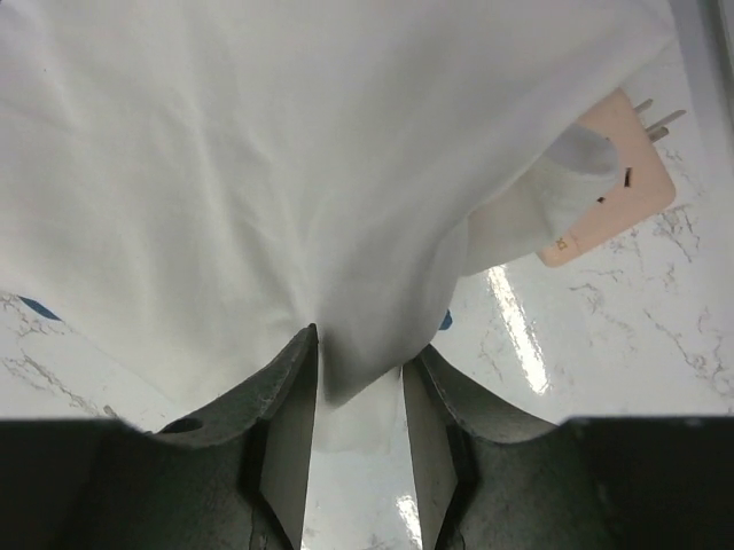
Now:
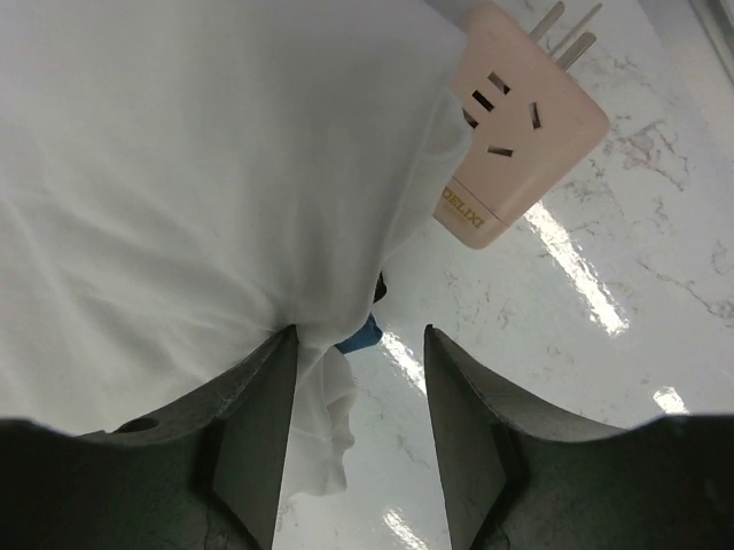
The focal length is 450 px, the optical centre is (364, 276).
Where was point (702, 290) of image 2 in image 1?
[685, 343]
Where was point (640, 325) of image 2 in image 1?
[632, 362]
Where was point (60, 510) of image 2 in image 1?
on the gripper
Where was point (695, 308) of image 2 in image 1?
[677, 357]
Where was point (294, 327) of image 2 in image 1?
moved
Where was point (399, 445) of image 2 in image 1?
[404, 429]
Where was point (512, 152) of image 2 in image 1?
[603, 200]
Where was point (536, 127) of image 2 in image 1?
[625, 186]
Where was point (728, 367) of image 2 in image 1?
[689, 409]
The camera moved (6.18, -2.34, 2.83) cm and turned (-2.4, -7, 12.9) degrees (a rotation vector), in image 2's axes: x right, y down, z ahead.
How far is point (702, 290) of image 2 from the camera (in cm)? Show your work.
Same point in image 1: (685, 343)
Lens distortion: small
With the camera's turn undone = (685, 343) rotated by (2.4, 7, -12.9) degrees = (781, 243)
Parallax in x = 781 − 702 = 79 px
Pixels from centre = 781 − 364 = 417 px
Depth = (focal length × move right − pixels from centre × move ahead) / parallax = (450 × 6.18 − 417 × 2.83) / 79 = (2781 − 1180.11) / 79 = 1600.89 / 79 = 20.3 cm
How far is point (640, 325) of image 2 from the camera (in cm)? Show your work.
Same point in image 1: (632, 362)
Lens distortion: small
With the camera's turn undone = (632, 362) rotated by (2.4, 7, -12.9) degrees = (723, 276)
Parallax in x = 723 − 640 = 83 px
Pixels from centre = 723 − 364 = 359 px
Depth = (focal length × move right − pixels from centre × move ahead) / parallax = (450 × 6.18 − 359 × 2.83) / 83 = (2781 − 1015.97) / 83 = 1765.03 / 83 = 21.3 cm
